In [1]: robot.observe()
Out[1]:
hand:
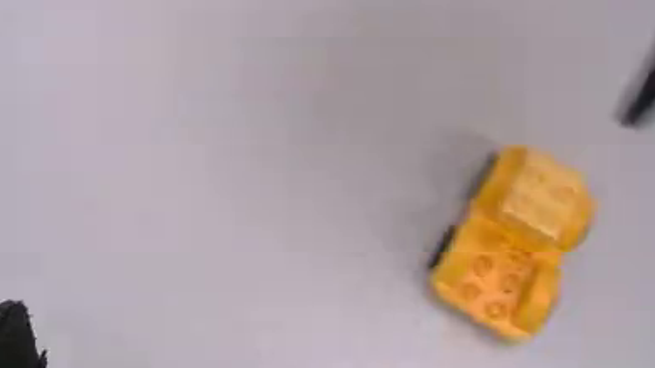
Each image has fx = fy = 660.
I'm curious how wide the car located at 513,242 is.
5.5 centimetres.
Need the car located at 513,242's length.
9.2 centimetres.
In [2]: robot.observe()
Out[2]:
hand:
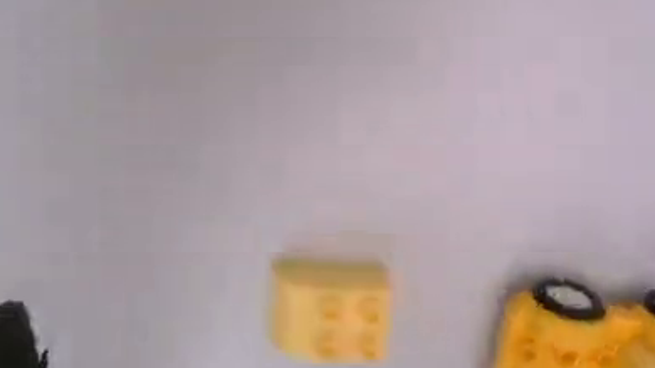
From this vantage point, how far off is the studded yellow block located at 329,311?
25.4 centimetres.
